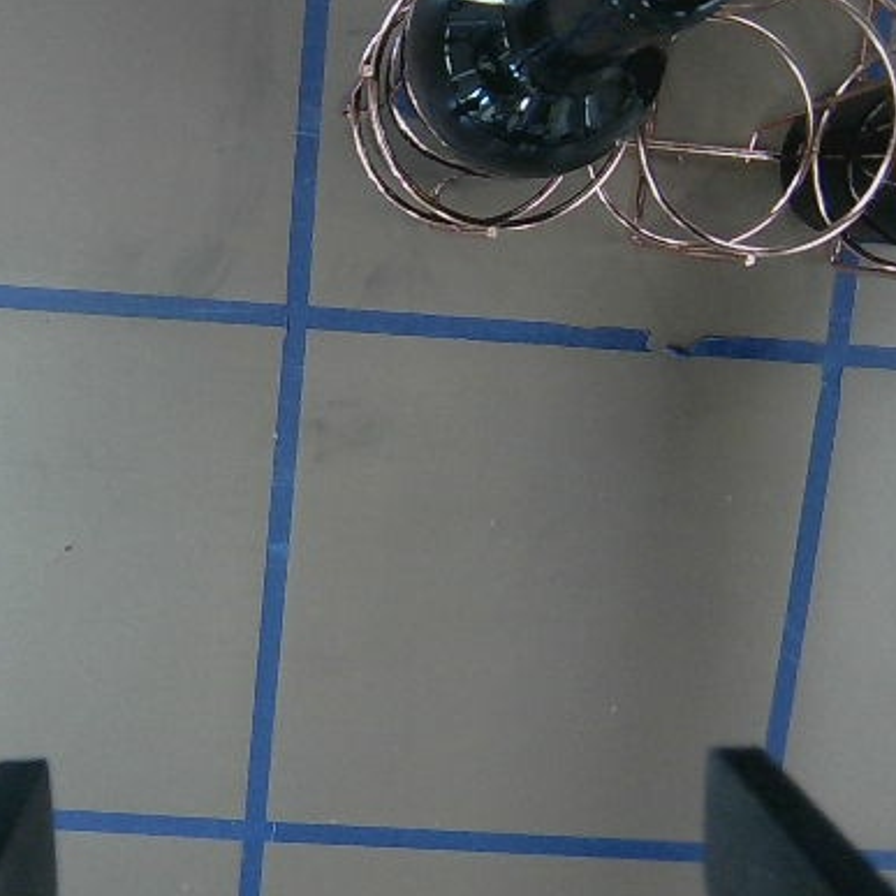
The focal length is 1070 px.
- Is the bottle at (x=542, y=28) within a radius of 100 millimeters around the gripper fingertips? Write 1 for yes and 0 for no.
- 0
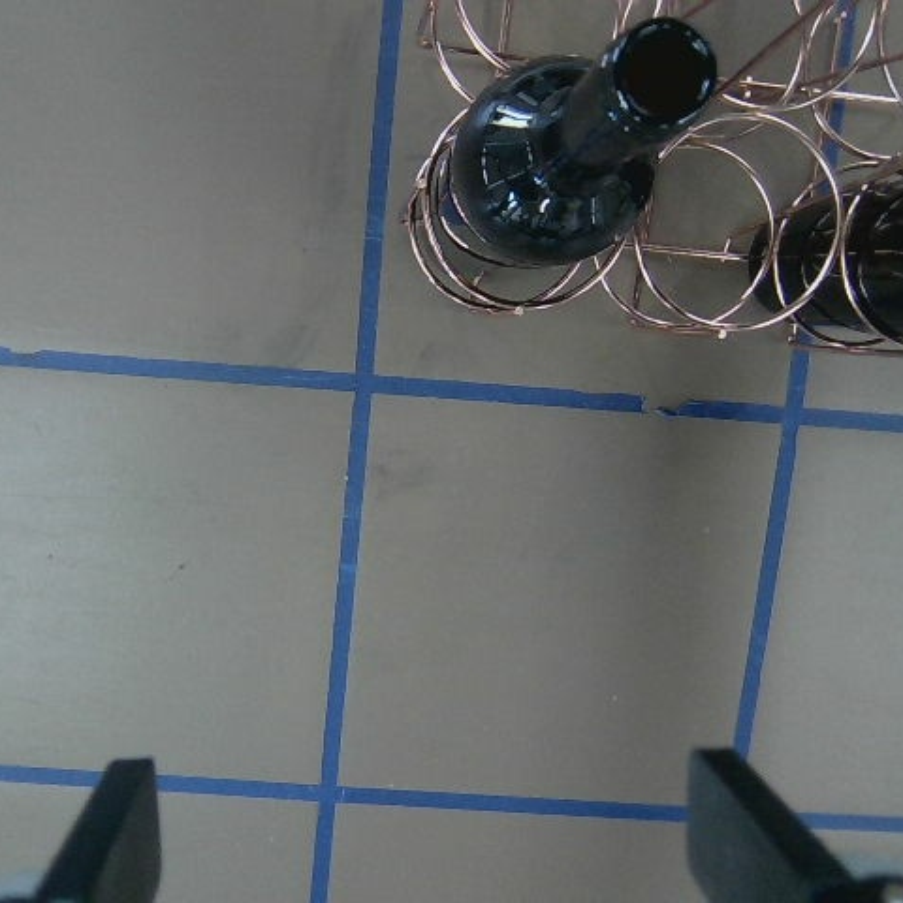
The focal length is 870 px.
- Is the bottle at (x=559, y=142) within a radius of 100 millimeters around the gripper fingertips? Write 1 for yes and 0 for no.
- 0
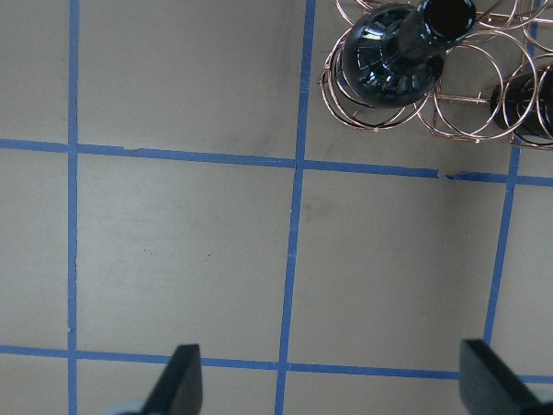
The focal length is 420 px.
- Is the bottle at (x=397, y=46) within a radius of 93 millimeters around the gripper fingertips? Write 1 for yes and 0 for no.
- 0
